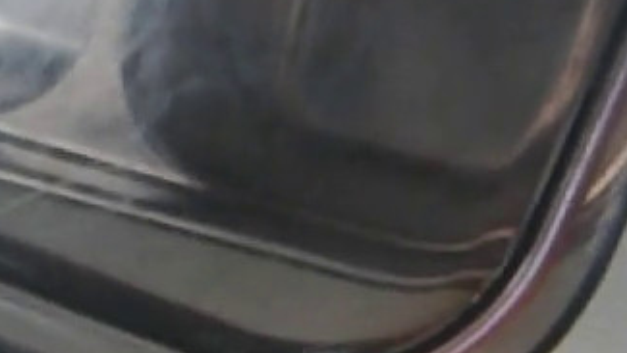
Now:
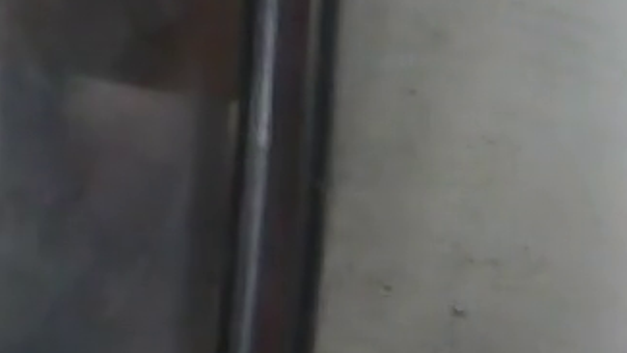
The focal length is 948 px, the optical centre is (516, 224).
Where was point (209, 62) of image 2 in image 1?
out of view
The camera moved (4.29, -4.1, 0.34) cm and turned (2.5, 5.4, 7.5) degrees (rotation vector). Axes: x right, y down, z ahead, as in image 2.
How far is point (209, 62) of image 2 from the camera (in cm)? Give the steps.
Match in image 1: out of view, so can't triangulate
Depth by eye ≈ 18.0 cm
